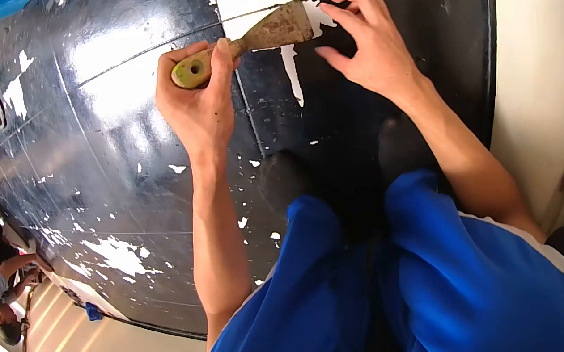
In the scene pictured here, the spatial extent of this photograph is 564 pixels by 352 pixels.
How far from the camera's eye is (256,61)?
14.60 inches

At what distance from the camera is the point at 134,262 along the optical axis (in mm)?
807

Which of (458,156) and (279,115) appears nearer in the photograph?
(458,156)

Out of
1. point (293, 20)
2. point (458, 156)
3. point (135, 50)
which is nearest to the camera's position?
point (458, 156)

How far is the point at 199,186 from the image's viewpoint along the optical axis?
0.286m

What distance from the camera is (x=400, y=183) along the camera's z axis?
0.394 meters

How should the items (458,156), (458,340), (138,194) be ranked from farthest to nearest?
(138,194) → (458,156) → (458,340)

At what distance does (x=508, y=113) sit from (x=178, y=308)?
1217mm

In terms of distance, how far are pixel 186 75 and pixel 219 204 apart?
141 millimetres

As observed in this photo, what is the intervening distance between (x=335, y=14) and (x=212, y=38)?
183mm

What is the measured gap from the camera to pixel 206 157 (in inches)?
10.67

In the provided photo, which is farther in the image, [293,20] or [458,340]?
[293,20]

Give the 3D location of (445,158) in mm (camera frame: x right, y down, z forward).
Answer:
(200, -19, 295)

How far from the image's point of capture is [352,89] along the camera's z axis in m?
0.377

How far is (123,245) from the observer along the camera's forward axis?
0.752 meters

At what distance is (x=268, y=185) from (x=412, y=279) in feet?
1.007

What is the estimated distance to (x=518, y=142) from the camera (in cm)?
28.0

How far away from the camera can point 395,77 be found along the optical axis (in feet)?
0.898

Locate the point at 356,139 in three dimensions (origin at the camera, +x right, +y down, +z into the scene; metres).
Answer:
(0.118, -0.057, 0.422)

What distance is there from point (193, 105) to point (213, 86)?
0.084 ft

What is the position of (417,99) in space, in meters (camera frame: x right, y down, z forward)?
(0.153, -0.085, 0.274)

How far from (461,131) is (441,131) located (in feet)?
0.101
